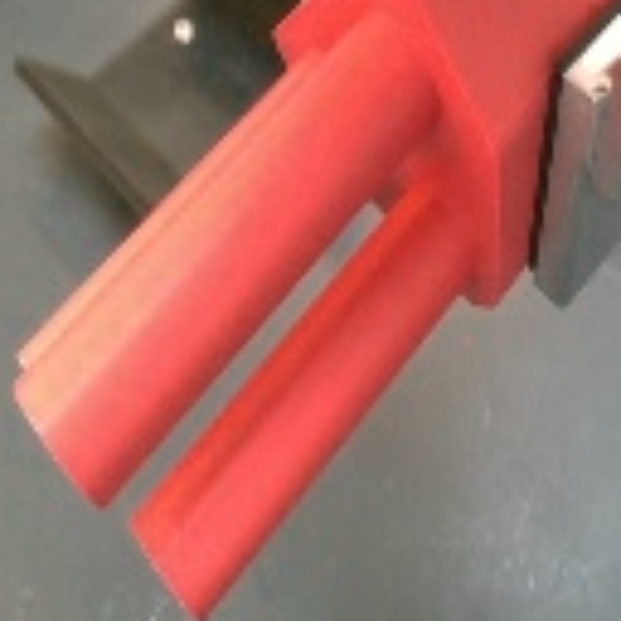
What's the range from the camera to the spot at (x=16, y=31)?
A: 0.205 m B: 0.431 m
B
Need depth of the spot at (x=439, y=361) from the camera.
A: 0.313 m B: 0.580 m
A
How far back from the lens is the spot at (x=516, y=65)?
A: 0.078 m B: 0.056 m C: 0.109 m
C
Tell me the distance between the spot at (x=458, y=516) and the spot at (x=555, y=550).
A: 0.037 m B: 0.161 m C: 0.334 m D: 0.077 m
A
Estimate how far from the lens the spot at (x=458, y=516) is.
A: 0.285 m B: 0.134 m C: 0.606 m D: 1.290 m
A
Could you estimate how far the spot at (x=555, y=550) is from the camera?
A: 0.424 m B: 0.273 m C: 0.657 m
B
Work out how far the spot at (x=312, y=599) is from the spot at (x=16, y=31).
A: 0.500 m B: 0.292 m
B
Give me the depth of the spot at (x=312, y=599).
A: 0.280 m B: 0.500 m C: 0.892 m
A
